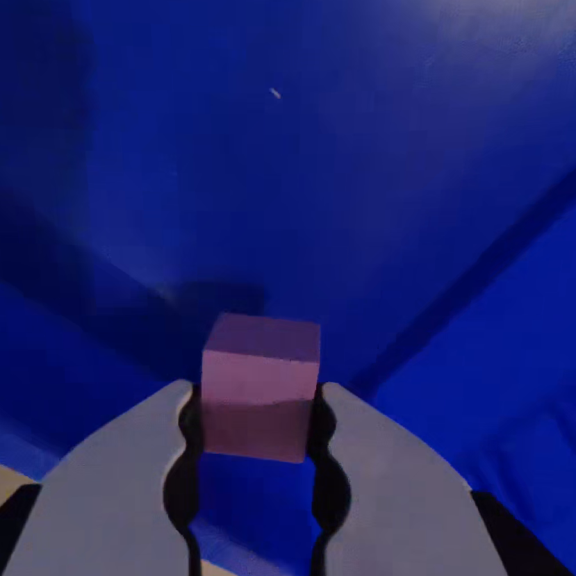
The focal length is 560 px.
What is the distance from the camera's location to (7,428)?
0.439ft

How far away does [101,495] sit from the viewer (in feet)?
0.277

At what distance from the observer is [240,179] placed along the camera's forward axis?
0.160m

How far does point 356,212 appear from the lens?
0.165m

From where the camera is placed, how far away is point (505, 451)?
5.17 inches

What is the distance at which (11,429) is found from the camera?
13.4cm

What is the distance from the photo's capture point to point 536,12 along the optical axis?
15.0cm

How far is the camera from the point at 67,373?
16.0 cm
